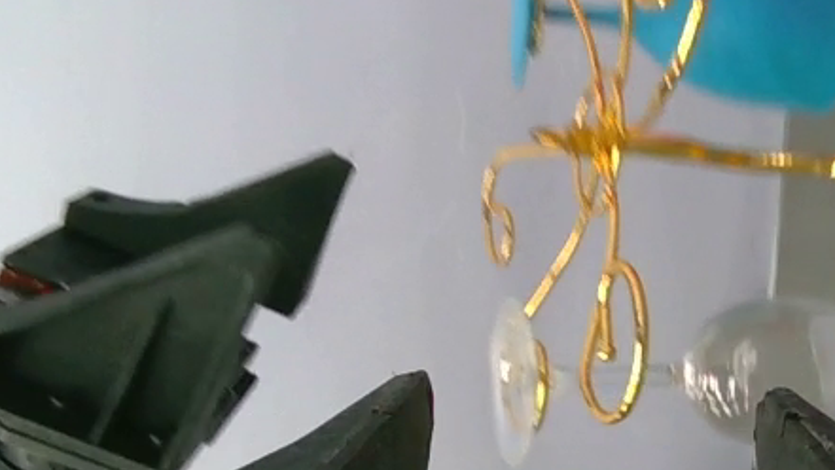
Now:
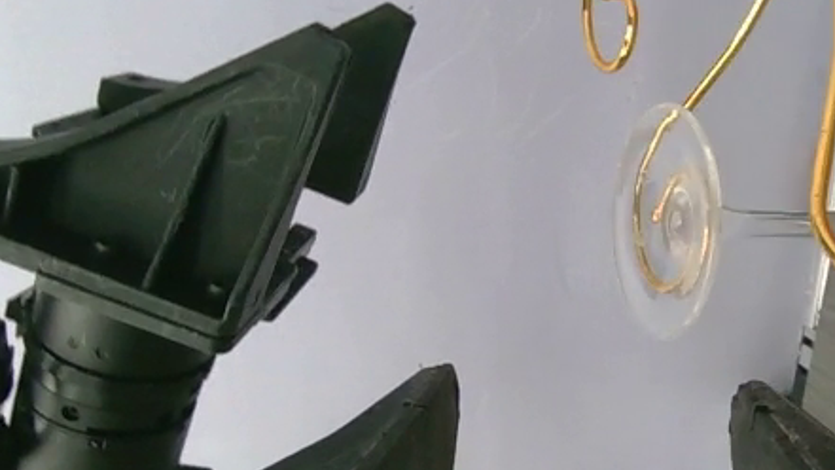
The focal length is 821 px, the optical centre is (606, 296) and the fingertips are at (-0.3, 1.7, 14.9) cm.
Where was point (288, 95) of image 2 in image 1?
[226, 283]
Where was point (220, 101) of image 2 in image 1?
[169, 287]
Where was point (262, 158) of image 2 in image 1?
[202, 330]
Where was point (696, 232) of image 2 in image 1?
[532, 386]
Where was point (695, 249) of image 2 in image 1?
[533, 398]
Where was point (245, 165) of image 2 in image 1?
[187, 337]
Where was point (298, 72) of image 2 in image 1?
[235, 266]
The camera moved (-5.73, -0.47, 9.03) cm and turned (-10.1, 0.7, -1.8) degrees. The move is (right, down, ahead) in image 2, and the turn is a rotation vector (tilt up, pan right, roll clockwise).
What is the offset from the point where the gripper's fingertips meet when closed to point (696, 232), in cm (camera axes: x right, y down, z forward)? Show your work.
Match in image 1: (532, 386)
Lens distortion: small
With the camera's turn undone = (532, 386) rotated by (10.1, -0.7, 1.8) degrees = (522, 238)
Disparity in x = 522 − 696 = -174 px
Pixels from centre = 522 − 606 = -84 px
Depth = (focal length × move right − pixels from centre × move ahead) ÷ disparity = (821 × (-5.73) − (-84) × 9.03) ÷ (-174) = (-4704.33 − (-758.52)) ÷ (-174) = -3945.81 ÷ (-174) = 22.7 cm
Right of the camera = (x − centre x) × depth ÷ focal length = (696 − 606) × 22.7 ÷ 821 = 2.5 cm
Down from the camera = (y − centre y) × depth ÷ focal length = (232 − 296) × 22.7 ÷ 821 = -1.8 cm
From the fingertips = (right, down, depth) − fingertips = (2.5, -1.8, 22.7) − (-0.3, 1.7, 14.9) = (2.8, -3.5, 7.8) cm
Between the fingers? no
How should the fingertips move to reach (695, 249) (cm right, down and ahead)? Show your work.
Match in image 1: (533, 398)
Lens distortion: small
With the camera's turn undone = (533, 398) rotated by (10.1, -0.7, 1.8) degrees = (522, 250)
Disparity in x = 522 − 695 = -173 px
Pixels from centre = 522 − 606 = -84 px
Depth = (focal length × move right − pixels from centre × move ahead) ÷ disparity = (821 × (-5.73) − (-84) × 9.03) ÷ (-173) = (-4704.33 − (-758.52)) ÷ (-173) = -3945.81 ÷ (-173) = 22.8 cm
Right of the camera = (x − centre x) × depth ÷ focal length = (695 − 606) × 22.8 ÷ 821 = 2.5 cm
Down from the camera = (y − centre y) × depth ÷ focal length = (249 − 296) × 22.8 ÷ 821 = -1.3 cm
From the fingertips = (right, down, depth) − fingertips = (2.5, -1.3, 22.8) − (-0.3, 1.7, 14.9) = (2.8, -3.0, 7.9) cm
Between the fingers? no
